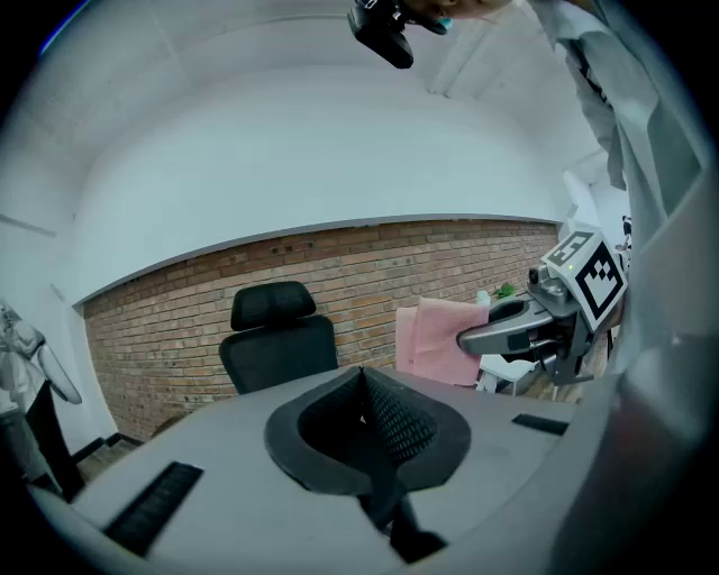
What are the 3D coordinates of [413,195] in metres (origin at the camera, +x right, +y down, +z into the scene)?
(0.318, -0.526, 0.901)

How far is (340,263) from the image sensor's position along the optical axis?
0.92 m

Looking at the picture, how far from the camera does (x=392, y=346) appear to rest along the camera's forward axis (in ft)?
3.17

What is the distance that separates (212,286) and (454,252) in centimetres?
153.6

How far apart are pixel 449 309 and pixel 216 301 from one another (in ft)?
3.58

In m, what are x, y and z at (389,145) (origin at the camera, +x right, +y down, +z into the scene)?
(0.185, -0.875, 0.871)

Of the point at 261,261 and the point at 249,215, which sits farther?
the point at 261,261

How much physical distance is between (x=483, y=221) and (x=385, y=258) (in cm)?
95.5

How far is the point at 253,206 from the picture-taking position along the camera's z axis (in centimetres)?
71.3

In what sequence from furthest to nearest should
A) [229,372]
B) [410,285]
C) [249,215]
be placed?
[410,285], [249,215], [229,372]

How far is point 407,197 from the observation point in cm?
88.9

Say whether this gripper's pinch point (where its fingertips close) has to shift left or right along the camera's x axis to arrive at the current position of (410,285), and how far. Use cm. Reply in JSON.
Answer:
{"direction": "right", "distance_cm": 30.1}

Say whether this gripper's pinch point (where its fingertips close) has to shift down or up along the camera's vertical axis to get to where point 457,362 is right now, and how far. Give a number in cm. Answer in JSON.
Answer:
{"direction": "down", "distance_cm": 3.7}

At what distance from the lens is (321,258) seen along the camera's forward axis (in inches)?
35.48

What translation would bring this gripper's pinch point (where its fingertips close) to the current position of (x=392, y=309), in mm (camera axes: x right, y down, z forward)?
(185, 87, 864)

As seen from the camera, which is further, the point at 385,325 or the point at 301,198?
the point at 385,325

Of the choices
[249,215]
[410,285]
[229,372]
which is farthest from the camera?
[410,285]

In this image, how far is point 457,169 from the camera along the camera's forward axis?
3.227 feet

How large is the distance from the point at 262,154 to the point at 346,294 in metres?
0.94

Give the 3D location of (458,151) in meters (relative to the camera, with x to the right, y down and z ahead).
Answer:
(0.762, -1.035, 0.987)

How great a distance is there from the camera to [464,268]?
3.593 ft

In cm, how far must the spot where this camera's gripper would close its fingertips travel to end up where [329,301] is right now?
81.2

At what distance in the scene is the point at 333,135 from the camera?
80.2 centimetres

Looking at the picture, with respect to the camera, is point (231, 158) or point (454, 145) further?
point (454, 145)

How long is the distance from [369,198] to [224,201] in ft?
2.50

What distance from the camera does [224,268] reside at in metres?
0.79

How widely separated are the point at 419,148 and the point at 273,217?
1.02 m
